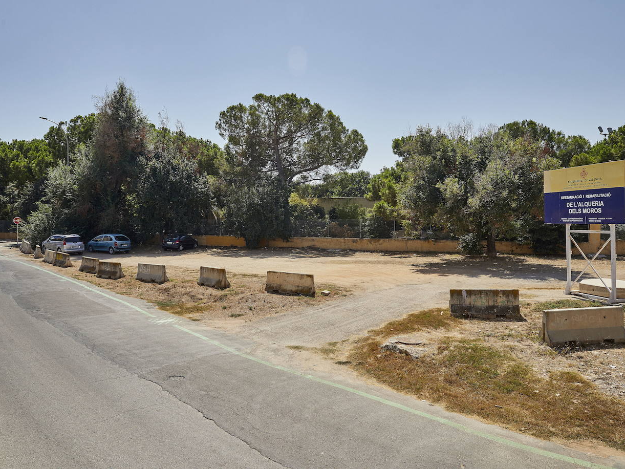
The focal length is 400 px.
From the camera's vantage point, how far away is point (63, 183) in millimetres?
35571

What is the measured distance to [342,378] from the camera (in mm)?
6317

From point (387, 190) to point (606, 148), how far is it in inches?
1068

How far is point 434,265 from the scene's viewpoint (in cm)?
2092

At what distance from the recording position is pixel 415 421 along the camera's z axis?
486 cm

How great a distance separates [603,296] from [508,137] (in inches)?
507

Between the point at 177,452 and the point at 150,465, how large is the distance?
0.94ft

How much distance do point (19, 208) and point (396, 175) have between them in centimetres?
4206

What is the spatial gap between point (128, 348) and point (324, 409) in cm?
450

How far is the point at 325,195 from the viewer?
3870cm

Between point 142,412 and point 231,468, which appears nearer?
point 231,468

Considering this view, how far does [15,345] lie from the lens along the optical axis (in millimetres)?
7770

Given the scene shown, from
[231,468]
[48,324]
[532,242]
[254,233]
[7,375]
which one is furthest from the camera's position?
[254,233]

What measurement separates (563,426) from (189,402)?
15.0ft

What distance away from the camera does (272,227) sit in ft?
102

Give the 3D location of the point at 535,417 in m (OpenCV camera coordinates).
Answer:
(2.72, 2.22, 4.93)

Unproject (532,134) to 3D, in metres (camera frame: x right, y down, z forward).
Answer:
(23.28, -10.53, 42.79)

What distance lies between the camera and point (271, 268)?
20.8 m

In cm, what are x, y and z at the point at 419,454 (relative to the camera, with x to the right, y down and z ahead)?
(109, 223, 409)

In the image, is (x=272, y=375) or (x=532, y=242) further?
(x=532, y=242)

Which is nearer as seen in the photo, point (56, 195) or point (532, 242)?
point (532, 242)

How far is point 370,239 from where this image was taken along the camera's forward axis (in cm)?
2843

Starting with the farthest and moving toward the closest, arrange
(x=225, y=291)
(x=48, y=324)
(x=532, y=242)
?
(x=532, y=242) > (x=225, y=291) > (x=48, y=324)
